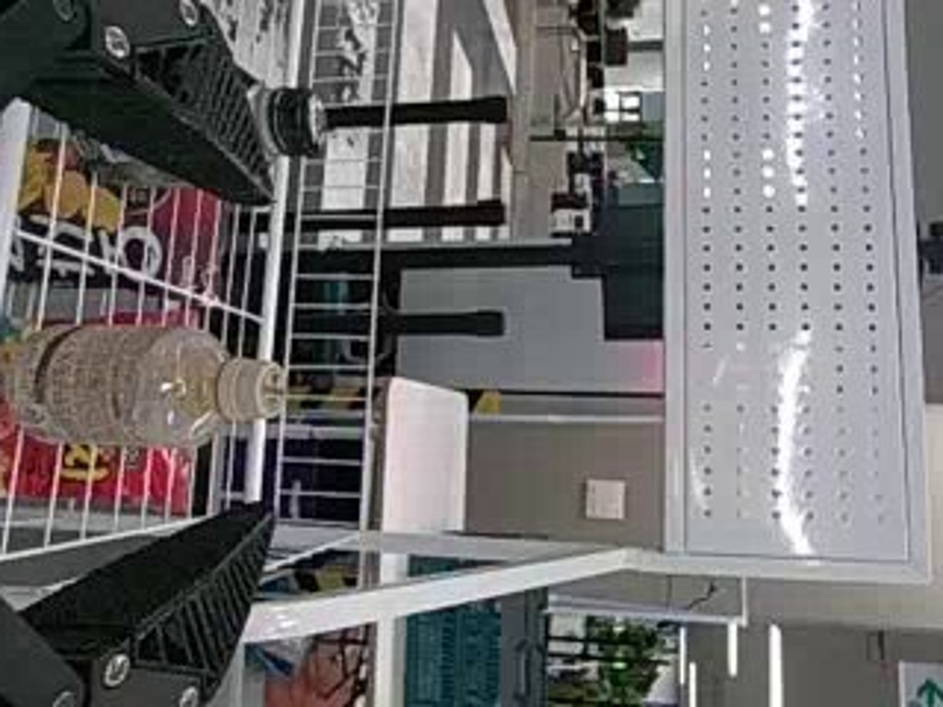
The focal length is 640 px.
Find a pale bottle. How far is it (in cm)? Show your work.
Position in the image: (116, 384)
Edges: (141, 325), (141, 446)
Apparent size = 446 − 325 = 121 px
Physical size ≈ 5.7 cm
Depth = focal length × physical size / apparent size = 640 × 5.7 / 121 = 30.1 cm
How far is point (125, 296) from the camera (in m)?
0.541
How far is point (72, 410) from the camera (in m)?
0.291
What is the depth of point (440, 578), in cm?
33.2
